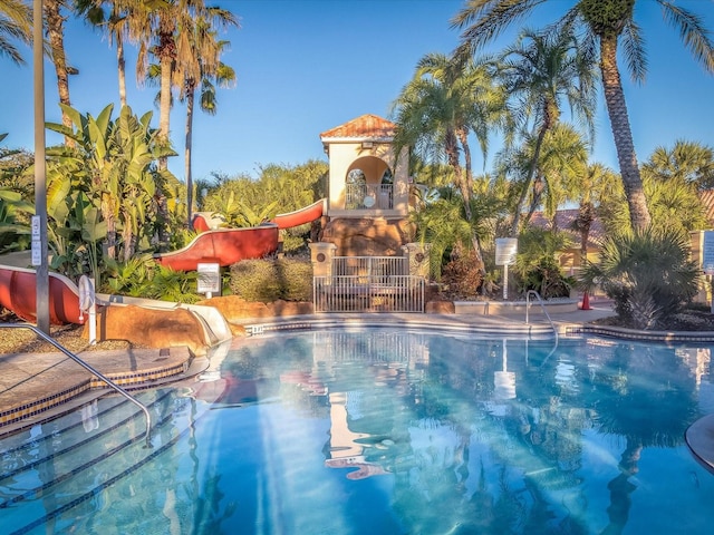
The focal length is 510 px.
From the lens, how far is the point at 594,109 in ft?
49.7

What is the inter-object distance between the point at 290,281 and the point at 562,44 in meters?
10.2

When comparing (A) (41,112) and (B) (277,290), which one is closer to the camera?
(A) (41,112)

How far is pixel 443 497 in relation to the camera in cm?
446

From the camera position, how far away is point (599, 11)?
12.5 m

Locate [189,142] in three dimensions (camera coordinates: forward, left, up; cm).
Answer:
(2202, 730, 546)

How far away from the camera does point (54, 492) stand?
4383 millimetres

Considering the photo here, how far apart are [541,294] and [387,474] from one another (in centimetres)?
1215

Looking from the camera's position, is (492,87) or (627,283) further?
(492,87)

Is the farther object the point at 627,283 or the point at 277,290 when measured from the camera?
the point at 277,290

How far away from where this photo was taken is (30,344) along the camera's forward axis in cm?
909

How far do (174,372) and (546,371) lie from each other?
20.8 ft

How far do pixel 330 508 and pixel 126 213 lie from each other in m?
10.5

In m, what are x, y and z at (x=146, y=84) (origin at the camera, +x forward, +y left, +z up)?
(21.67, 9.00, 7.86)

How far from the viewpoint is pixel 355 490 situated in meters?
4.55

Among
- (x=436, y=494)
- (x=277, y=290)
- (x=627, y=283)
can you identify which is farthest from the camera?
(x=277, y=290)

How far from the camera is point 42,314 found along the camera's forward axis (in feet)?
28.3

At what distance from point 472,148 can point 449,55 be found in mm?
3129

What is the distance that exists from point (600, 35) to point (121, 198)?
41.9 ft

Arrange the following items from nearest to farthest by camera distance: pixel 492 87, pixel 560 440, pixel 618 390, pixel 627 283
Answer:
pixel 560 440 → pixel 618 390 → pixel 627 283 → pixel 492 87

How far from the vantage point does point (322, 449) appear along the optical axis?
548cm

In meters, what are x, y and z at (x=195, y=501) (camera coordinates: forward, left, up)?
(4.35, 1.38, -2.01)

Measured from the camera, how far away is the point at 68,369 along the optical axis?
745 centimetres
